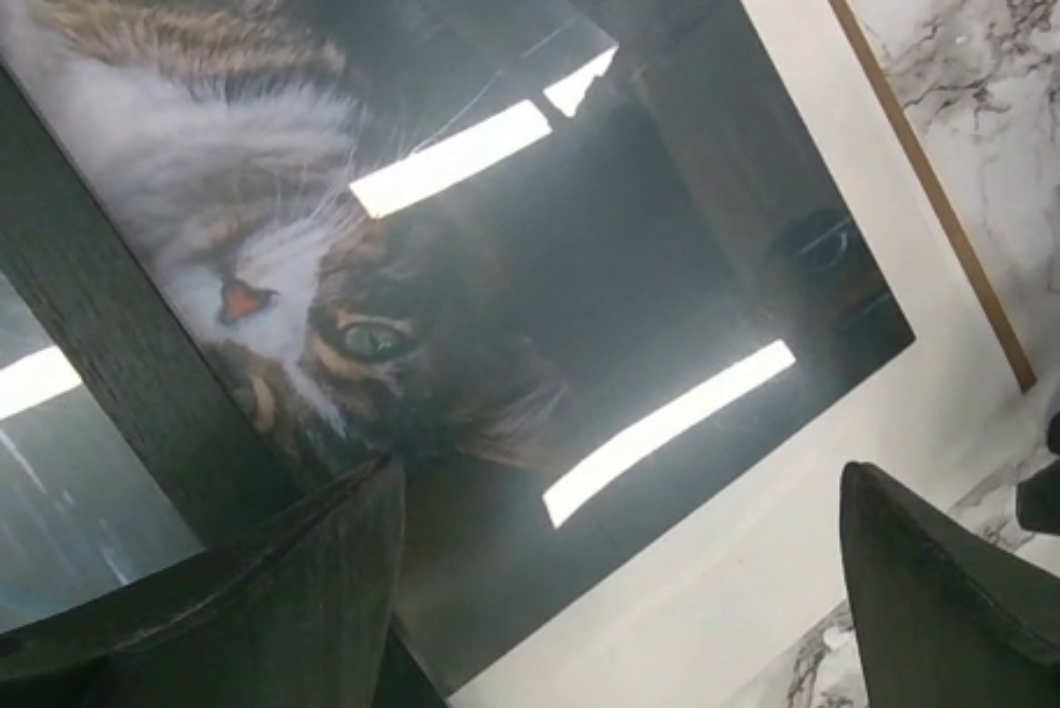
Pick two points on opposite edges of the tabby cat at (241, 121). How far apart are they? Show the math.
Actual size ≈ 6.1 cm
Edge pixels: (111, 212), (340, 53)
Size in the image = sqrt((340 - 111)^2 + (212 - 53)^2) = 279 px
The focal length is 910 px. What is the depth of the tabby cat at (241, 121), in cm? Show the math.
Depth = focal length * actual size / size in the image = 910 * 6.1 / 279 = 19.9 cm
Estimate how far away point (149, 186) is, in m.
0.197
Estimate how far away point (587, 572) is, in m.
0.237
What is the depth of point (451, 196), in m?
0.222
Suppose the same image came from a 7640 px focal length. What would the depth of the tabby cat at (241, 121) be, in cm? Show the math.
Depth = focal length * actual size / size in the image = 7640 * 6.1 / 279 = 167.0 cm
